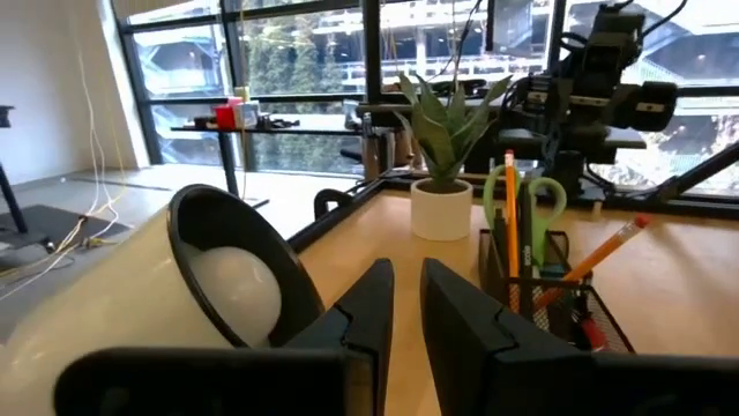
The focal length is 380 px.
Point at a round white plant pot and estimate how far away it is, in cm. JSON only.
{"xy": [440, 209], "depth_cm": 55.6}
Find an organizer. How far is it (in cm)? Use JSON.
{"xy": [579, 301], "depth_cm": 34.4}
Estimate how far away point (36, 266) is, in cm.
219.6
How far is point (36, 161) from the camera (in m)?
3.35
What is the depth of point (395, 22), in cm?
288.8
